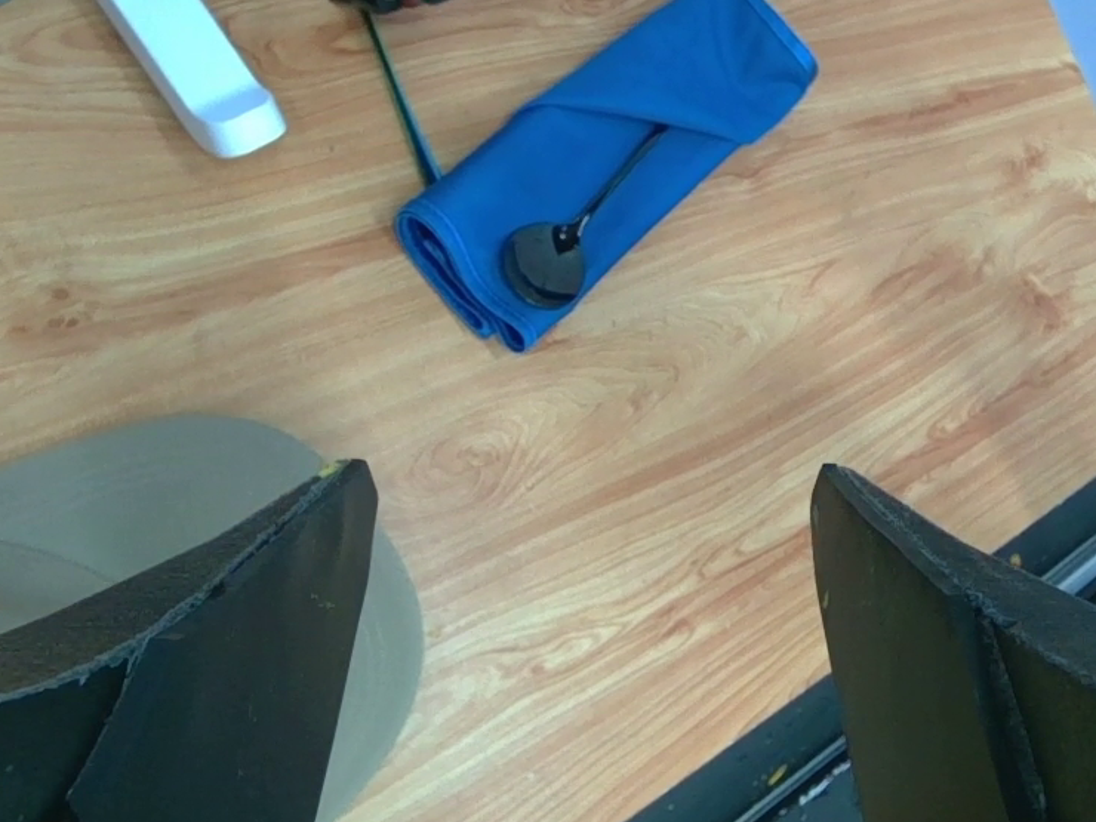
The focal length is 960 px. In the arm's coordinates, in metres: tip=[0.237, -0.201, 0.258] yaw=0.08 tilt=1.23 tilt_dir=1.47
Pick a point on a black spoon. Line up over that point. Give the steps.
Black spoon: at (544, 256)
Going straight down, the gripper lands at: (288, 599)
Offset right in the image ≈ 0.090 m
Offset up in the image ≈ 0.150 m
Image right, in the arm's axes = (cos(yaw), sin(yaw)) = (cos(0.08), sin(0.08)) = (0.997, 0.080)
Image up, in the arm's axes = (-sin(yaw), cos(yaw)) = (-0.080, 0.997)
Move = offset right × image right + offset up × image up = 0.090 × (0.997, 0.080) + 0.150 × (-0.080, 0.997) = (0.078, 0.157) m
New position = tip + move = (0.237, -0.201) + (0.078, 0.157) = (0.315, -0.044) m
Distance to move = √(0.078² + 0.157²) = 0.175 m
Lined up before moving (within 0.02 m)? 0.175 ≥ 0.02, so no
